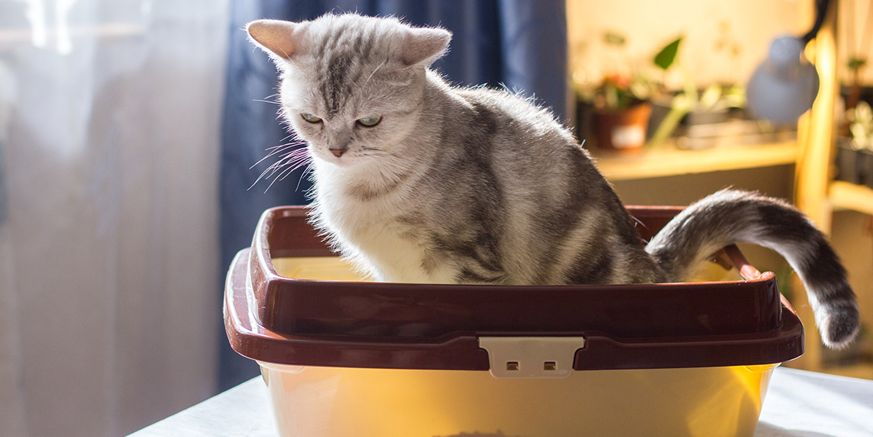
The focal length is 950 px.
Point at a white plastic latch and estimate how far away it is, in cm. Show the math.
Location: (531, 355)
Opposite edges: (488, 355), (584, 346)
Apparent size = √((584 − 488)² + (355 − 346)²) = 96 px
True size ≈ 6.6 cm
Depth = focal length × true size / apparent size = 950 × 6.6 / 96 = 65.3 cm
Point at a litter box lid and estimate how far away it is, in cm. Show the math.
Location: (495, 311)
Opposite edges: (224, 302), (800, 324)
Apparent size = √((800 − 224)² + (324 − 302)²) = 576 px
True size ≈ 40.0 cm
Depth = focal length × true size / apparent size = 950 × 40.0 / 576 = 66.0 cm
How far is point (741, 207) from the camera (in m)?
0.831
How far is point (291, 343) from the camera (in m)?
0.652
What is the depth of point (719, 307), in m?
0.668
